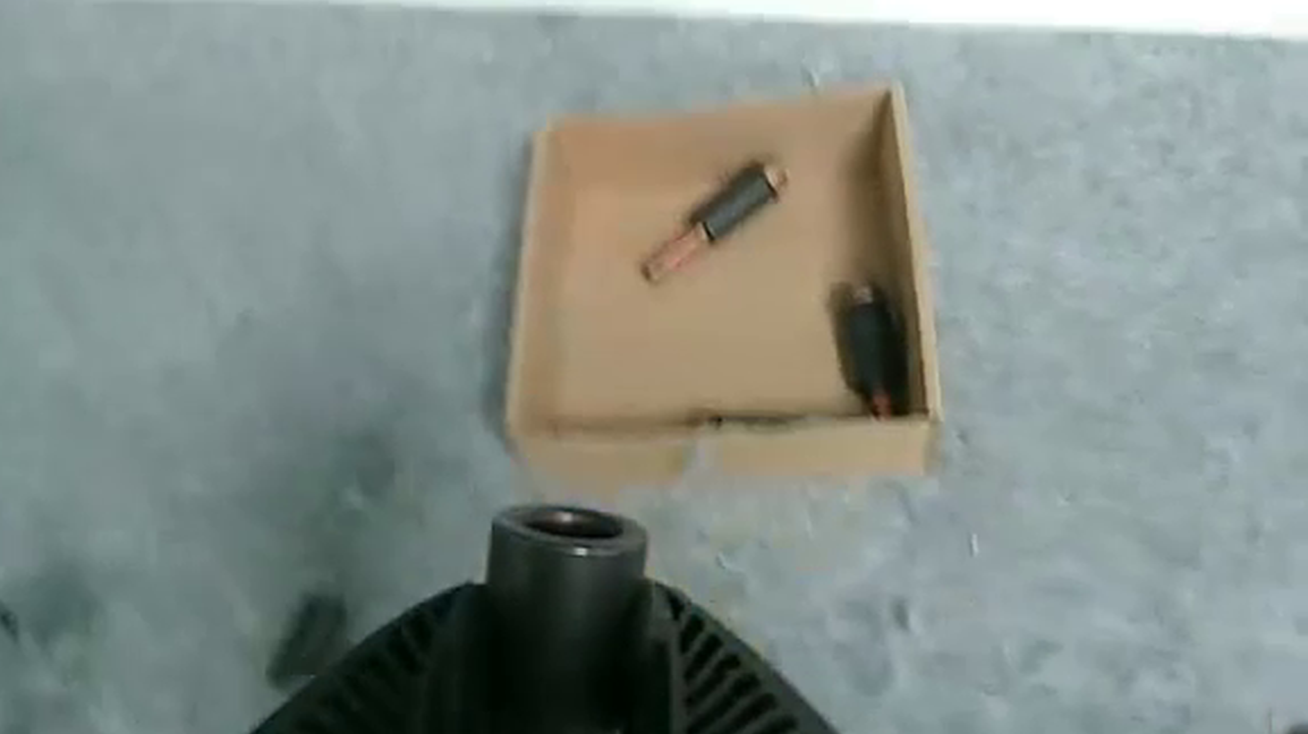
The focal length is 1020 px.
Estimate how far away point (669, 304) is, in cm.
43.4
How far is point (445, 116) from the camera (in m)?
0.513
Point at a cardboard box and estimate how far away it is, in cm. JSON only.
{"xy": [710, 365], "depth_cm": 41.7}
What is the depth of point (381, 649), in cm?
11.2
